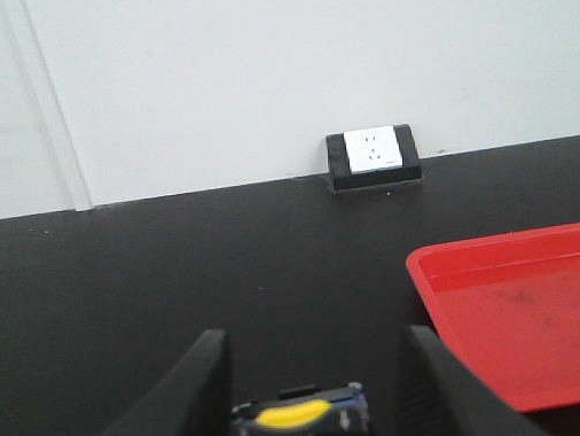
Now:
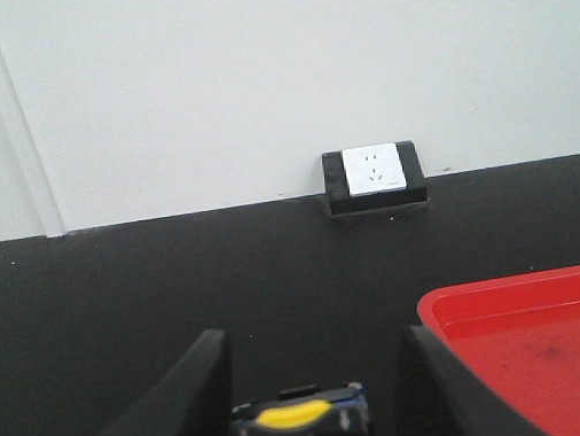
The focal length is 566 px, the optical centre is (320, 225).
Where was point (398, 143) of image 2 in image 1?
[395, 126]
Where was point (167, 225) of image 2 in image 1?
[185, 200]
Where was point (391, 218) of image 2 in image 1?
[388, 193]
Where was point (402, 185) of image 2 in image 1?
[399, 163]
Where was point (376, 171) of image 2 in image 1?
[375, 151]
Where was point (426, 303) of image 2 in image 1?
[414, 258]
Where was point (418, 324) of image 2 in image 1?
[407, 277]
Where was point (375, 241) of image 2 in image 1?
[372, 212]
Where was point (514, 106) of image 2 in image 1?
[502, 92]
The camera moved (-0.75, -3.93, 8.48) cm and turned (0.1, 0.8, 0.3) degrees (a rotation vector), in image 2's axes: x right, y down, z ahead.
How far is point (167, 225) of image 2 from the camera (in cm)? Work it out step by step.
In image 1: (185, 200)
Lens distortion: small
Without the rotation = (185, 200) rotated by (-0.1, -0.8, -0.3) degrees = (177, 202)
Parallax in y = 202 - 225 = -23 px
Pixels from centre = 202 - 225 = -23 px
Depth = (focal length * move down - pixels from centre * move ahead) / parallax = (566 * (-3.93) - (-23) * 8.48) / (-23) = (-2224.38 - (-195.04)) / (-23) = -2029.34 / (-23) = 88.2 cm
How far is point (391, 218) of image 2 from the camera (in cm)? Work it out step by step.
In image 1: (388, 193)
Lens distortion: small
Without the rotation = (388, 193) rotated by (-0.1, -0.8, -0.3) degrees = (380, 194)
Parallax in y = 194 - 218 = -24 px
Pixels from centre = 194 - 225 = -31 px
Depth = (focal length * move down - pixels from centre * move ahead) / parallax = (566 * (-3.93) - (-31) * 8.48) / (-24) = (-2224.38 - (-262.88)) / (-24) = -1961.5 / (-24) = 81.7 cm
